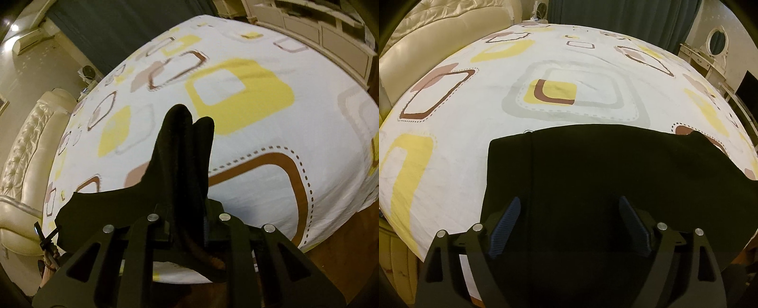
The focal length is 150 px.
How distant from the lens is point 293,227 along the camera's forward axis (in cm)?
13.8

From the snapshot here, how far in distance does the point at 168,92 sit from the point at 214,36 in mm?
397

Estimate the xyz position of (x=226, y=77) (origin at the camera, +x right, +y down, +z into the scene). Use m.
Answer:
(0.091, -0.188, 0.322)

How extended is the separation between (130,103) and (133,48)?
8.087 feet

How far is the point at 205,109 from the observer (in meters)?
0.301

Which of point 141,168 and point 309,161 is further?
point 141,168

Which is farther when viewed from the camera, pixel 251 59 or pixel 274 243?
pixel 251 59

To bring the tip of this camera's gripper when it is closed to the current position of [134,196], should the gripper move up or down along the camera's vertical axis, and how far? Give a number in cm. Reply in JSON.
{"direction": "down", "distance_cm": 5.4}

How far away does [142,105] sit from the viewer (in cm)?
44.5

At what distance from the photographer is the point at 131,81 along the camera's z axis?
0.648 m

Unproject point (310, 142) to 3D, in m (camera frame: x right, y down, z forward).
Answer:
(0.189, -0.017, 0.171)

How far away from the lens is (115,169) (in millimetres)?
365

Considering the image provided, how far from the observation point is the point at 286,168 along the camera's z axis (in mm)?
177

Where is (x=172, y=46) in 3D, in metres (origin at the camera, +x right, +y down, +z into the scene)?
(-0.098, -0.606, 0.665)

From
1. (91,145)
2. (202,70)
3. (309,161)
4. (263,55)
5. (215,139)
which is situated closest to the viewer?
(309,161)

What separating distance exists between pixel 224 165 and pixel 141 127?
0.870 feet

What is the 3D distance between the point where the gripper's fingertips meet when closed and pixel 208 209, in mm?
47

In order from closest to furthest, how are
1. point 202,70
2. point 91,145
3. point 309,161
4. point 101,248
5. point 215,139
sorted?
point 101,248
point 309,161
point 215,139
point 202,70
point 91,145

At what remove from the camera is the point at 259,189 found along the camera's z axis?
185mm

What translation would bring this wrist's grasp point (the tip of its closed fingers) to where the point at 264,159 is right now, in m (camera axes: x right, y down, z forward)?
(0.111, -0.027, 0.071)

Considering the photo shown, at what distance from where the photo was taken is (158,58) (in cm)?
64.7

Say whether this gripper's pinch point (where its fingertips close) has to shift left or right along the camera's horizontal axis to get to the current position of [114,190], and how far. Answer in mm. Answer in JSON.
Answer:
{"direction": "left", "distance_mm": 188}

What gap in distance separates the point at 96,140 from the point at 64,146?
2.634ft

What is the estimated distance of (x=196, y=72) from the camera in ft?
1.288

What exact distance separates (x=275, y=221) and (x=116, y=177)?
1.197 ft

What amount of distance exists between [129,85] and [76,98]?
1.750 metres
